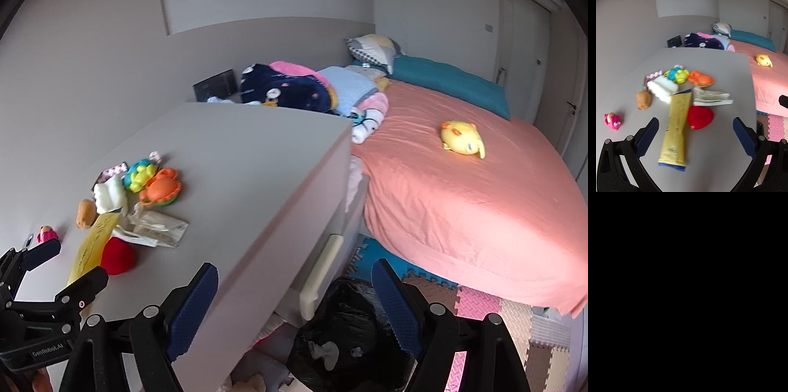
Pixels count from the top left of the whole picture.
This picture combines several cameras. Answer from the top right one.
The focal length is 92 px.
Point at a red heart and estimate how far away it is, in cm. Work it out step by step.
Location: (700, 117)
Edges: (687, 116), (713, 120)
Span in pixels = sqrt((713 - 687)^2 + (120 - 116)^2) = 26 px
Real span ≈ 4.4 cm
Depth = focal length * real span / span in pixels = 92 * 4.4 / 26 = 15.6 cm
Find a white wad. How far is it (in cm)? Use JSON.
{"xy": [662, 88], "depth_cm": 19.6}
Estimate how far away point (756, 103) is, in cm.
85.1
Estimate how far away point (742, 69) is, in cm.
28.3
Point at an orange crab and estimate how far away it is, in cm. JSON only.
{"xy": [701, 78], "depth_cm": 21.1}
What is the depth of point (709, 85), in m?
0.21
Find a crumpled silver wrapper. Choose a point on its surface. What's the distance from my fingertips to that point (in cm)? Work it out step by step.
Where the fingertips would meet: pixel (696, 119), depth ≈ 13.1 cm
Crumpled silver wrapper: pixel (711, 98), depth ≈ 17.7 cm
Forward = object depth - fingertip depth = 17.7 - 13.1 = 4.6 cm
Right of the fingertips ≈ 2.8 cm
Down from the fingertips ≈ -2.9 cm
Straight-line distance = sqrt(forward^2 + right^2 + down^2) = sqrt(4.6^2 + 2.8^2 + (-2.9)^2) = 6.1 cm
